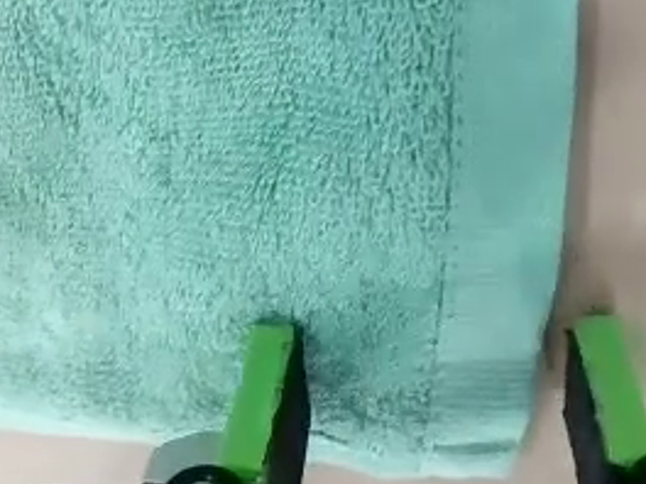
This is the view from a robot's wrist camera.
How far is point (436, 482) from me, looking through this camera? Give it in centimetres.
17.6 centimetres
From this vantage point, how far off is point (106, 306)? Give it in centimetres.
17.0 centimetres
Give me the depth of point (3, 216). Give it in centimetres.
16.5 centimetres
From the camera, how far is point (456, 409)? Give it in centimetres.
16.4 centimetres
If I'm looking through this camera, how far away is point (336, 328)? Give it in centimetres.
16.0 centimetres
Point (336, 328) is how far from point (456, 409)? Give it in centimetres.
2.8 centimetres
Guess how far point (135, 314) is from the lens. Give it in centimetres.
16.9 centimetres
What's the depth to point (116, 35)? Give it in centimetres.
14.0 centimetres
